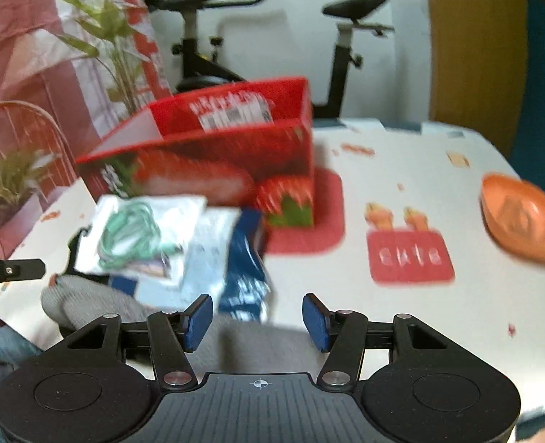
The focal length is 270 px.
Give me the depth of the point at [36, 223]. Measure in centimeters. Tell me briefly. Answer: The distance from the camera to the point at [36, 223] is 44.1 centimeters.
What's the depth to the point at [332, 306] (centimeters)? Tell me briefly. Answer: Looking through the camera, the point at [332, 306] is about 22.9 centimeters away.
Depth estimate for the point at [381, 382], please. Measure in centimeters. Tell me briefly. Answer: The point at [381, 382] sits 5.5 centimeters from the camera.
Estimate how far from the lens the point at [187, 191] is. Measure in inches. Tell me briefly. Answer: From where the picture was taken, the point at [187, 191] is about 11.6 inches away.
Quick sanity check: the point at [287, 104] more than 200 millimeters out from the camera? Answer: yep
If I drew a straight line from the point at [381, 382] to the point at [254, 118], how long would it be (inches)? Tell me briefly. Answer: As the crow flies, the point at [381, 382] to the point at [254, 118] is 17.9 inches.
